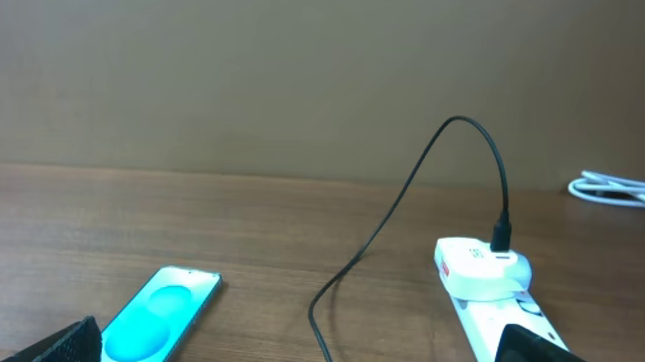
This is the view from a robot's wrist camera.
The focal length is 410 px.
| sideways offset of the phone from fingertips | left by 0.128 meters |
| fingertip plane to the phone | 0.188 meters |
